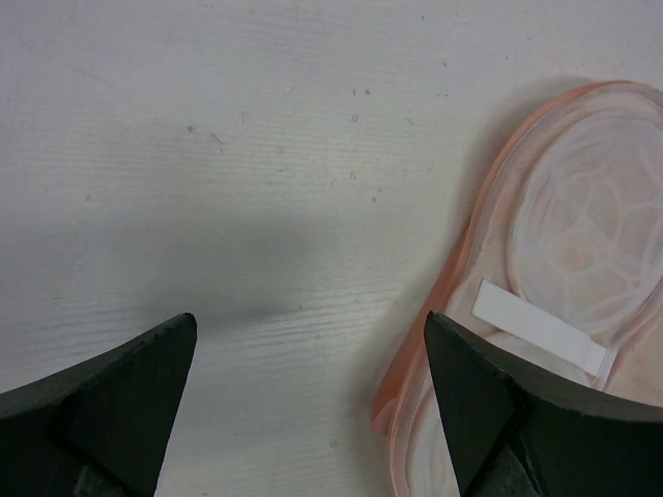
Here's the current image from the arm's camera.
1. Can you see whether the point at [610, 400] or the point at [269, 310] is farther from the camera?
the point at [269, 310]
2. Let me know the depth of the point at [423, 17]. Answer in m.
0.224 meters
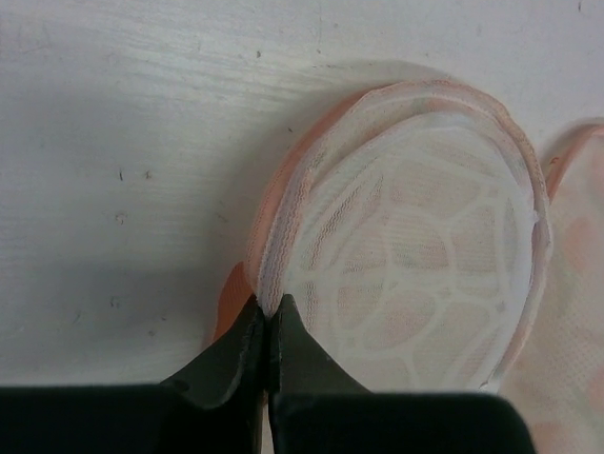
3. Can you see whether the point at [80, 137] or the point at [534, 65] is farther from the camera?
the point at [534, 65]
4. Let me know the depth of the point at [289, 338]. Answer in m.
0.100 meters
